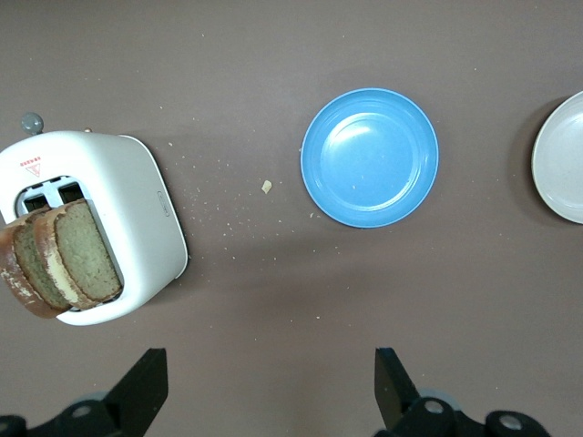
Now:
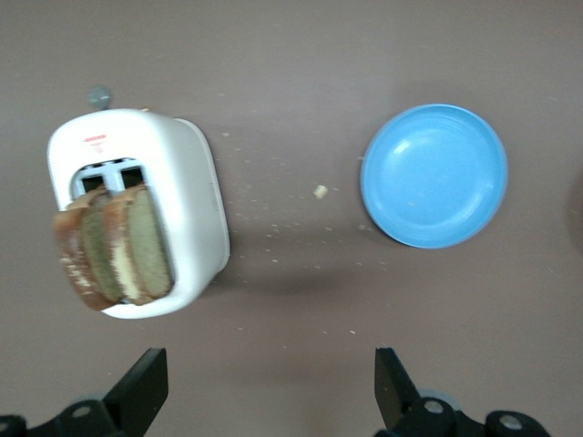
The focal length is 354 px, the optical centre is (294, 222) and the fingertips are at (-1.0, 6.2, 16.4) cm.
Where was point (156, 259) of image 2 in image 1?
[99, 266]
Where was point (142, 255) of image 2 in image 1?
[79, 262]
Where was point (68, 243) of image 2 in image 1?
[5, 258]
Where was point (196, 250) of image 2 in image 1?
[141, 254]
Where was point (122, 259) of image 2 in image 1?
[55, 267]
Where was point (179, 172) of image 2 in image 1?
[115, 183]
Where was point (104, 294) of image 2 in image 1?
[48, 302]
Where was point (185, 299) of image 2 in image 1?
[137, 300]
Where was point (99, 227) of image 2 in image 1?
[34, 240]
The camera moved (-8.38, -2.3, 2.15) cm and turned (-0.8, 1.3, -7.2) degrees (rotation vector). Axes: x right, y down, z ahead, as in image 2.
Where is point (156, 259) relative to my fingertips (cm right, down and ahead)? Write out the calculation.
Same point in image 1: (99, 266)
Lens distortion: small
Without the rotation = (99, 266) rotated by (0.8, -1.3, 7.2) degrees = (85, 236)
Parallax in x = 85 - 156 = -71 px
Pixels from centre = 85 - 294 = -209 px
Depth = (focal length * move right - pixels from centre * move ahead) / parallax = (354 * (-8.38) - (-209) * 2.15) / (-71) = (-2966.52 - (-449.35)) / (-71) = -2517.17 / (-71) = 35.5 cm
Right of the camera = (x - centre x) * depth / focal length = (156 - 294) * 35.5 / 354 = -13.8 cm
Down from the camera = (y - centre y) * depth / focal length = (259 - 222) * 35.5 / 354 = 3.7 cm
From the fingertips = (right, down, depth) - fingertips = (-13.8, 3.7, 35.5) - (-1.0, 6.2, 16.4) = (-12.8, -2.5, 19.1) cm
If I closed now, would that point be between the fingertips? no
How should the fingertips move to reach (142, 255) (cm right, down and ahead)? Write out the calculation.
Same point in image 1: (79, 262)
Lens distortion: small
Without the rotation = (79, 262) rotated by (0.8, -1.3, 7.2) degrees = (65, 229)
Parallax in x = 65 - 142 = -77 px
Pixels from centre = 65 - 294 = -229 px
Depth = (focal length * move right - pixels from centre * move ahead) / parallax = (354 * (-8.38) - (-229) * 2.15) / (-77) = (-2966.52 - (-492.35)) / (-77) = -2474.17 / (-77) = 32.1 cm
Right of the camera = (x - centre x) * depth / focal length = (142 - 294) * 32.1 / 354 = -13.8 cm
Down from the camera = (y - centre y) * depth / focal length = (255 - 222) * 32.1 / 354 = 3.0 cm
From the fingertips = (right, down, depth) - fingertips = (-13.8, 3.0, 32.1) - (-1.0, 6.2, 16.4) = (-12.8, -3.2, 15.7) cm
If I closed now, would that point be between the fingertips? no
